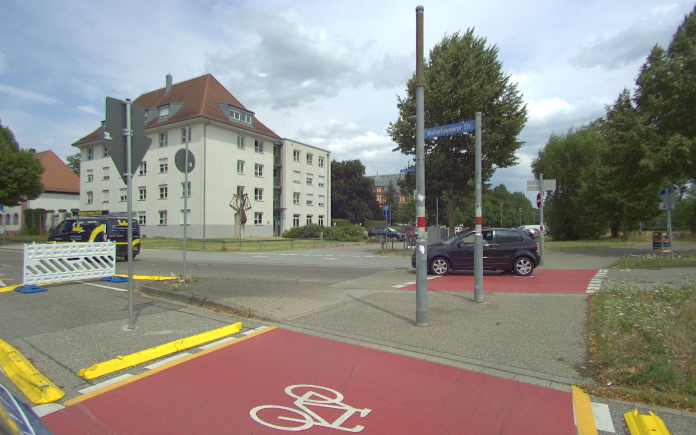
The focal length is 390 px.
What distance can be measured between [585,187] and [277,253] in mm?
25125

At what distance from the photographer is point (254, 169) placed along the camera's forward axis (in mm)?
43992

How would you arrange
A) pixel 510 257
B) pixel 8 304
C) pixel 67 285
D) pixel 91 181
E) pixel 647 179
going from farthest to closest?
pixel 91 181, pixel 647 179, pixel 510 257, pixel 67 285, pixel 8 304

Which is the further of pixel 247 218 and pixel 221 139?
pixel 247 218

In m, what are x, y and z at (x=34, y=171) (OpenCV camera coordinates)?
(-28.56, -4.11, 34.47)

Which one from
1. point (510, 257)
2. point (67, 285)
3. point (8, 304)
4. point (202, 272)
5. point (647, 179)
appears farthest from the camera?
point (647, 179)

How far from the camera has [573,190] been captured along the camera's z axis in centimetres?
3611

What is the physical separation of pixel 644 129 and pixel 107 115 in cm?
2109

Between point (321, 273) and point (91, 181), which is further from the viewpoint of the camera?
point (91, 181)

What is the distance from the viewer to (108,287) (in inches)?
367

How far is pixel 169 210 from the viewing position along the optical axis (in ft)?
131

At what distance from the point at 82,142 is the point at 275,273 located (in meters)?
49.4

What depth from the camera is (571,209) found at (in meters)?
38.3

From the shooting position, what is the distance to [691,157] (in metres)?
17.4

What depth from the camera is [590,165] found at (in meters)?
35.5

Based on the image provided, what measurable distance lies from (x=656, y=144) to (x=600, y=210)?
49.4ft

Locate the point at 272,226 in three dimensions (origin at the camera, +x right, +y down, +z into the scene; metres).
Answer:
(-9.03, 1.10, 46.43)

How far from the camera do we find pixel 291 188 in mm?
49873

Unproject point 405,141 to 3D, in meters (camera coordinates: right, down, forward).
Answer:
(3.18, -4.11, 22.08)

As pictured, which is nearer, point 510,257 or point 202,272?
point 510,257

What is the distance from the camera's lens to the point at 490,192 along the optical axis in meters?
21.8

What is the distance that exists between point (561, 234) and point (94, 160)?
180ft

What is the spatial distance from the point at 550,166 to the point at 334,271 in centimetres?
3073
